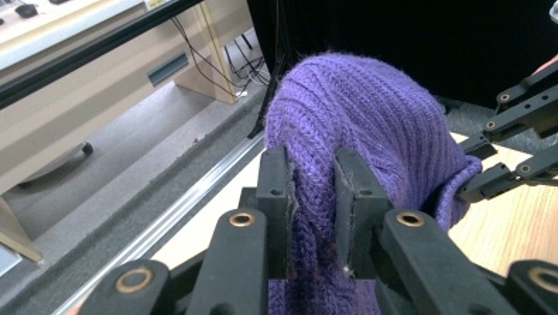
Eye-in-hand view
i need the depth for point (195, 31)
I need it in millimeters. About 1359 mm.
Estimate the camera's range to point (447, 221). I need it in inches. About 7.6 in.
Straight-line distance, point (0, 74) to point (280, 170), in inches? About 46.8 in.
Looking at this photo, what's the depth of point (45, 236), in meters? About 1.283 m.
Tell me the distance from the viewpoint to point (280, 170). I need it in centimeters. About 8.5 cm.
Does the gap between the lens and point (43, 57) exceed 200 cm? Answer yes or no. No.
